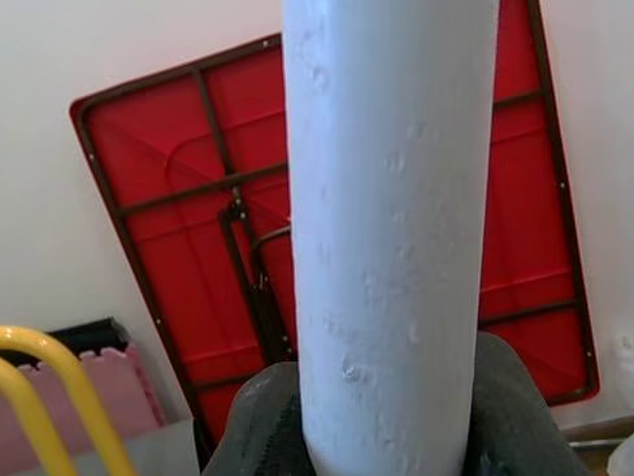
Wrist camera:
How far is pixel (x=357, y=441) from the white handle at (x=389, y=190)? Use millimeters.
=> about 30 millimeters
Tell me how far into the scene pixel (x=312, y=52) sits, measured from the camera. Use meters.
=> about 0.060 meters
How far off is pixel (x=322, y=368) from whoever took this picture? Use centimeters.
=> about 6.3 centimeters
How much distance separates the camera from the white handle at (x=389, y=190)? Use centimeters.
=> about 5.8 centimeters
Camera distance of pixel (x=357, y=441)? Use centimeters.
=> about 6.2 centimeters
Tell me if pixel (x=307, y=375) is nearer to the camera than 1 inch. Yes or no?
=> no
